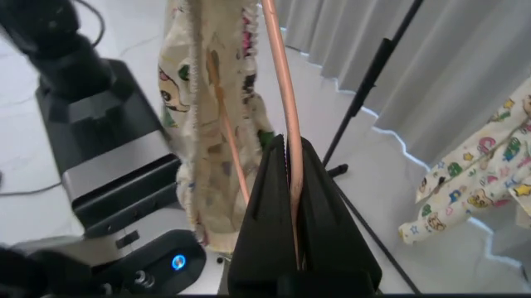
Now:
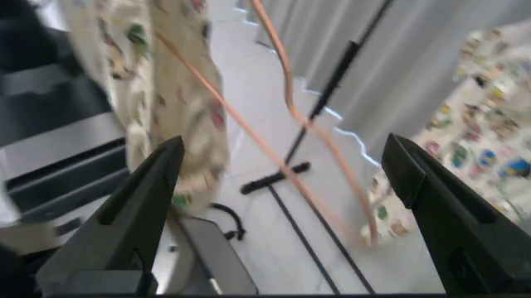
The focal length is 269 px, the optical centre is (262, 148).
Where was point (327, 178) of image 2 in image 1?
[367, 180]
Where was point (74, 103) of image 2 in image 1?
[126, 125]
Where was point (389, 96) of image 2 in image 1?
[430, 90]
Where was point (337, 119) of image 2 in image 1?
[374, 118]
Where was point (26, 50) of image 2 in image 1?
[84, 81]
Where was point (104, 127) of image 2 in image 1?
[154, 145]
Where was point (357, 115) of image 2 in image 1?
[396, 112]
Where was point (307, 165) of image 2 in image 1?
[345, 167]
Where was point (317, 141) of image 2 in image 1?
[353, 142]
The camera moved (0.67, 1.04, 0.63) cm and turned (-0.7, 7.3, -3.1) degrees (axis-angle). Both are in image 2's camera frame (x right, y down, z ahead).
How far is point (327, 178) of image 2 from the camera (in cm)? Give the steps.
Match in image 1: (367, 180)
Lens distortion: small
With the camera's turn undone = (367, 180) rotated by (0.7, -7.3, 3.1) degrees = (327, 180)
Disparity in y = 180 − 178 = 2 px, too small to triangulate
Depth ≈ 138.8 cm
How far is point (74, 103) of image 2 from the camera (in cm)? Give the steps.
Match in image 1: (126, 125)
Lens distortion: small
With the camera's turn undone = (126, 125) rotated by (0.7, -7.3, 3.1) degrees = (81, 111)
Disparity in y = 111 − 103 = 8 px, too small to triangulate
Depth ≈ 37.0 cm
